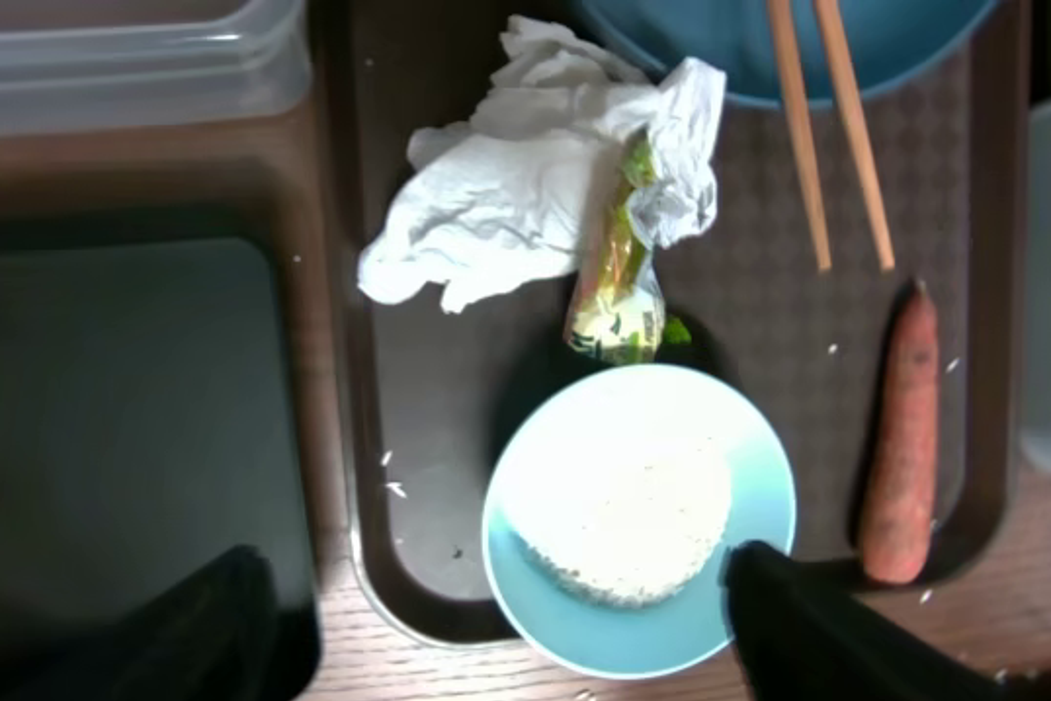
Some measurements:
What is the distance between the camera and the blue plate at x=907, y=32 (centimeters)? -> Roughly 24.0 cm from the viewpoint.
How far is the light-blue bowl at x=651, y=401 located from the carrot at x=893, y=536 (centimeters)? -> Somewhere around 12.8 cm.
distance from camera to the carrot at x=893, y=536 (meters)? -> 0.273 m, roughly.
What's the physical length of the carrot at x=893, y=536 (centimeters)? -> around 13.2 cm
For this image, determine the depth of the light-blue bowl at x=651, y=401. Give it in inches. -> I'd say 10.0 in.
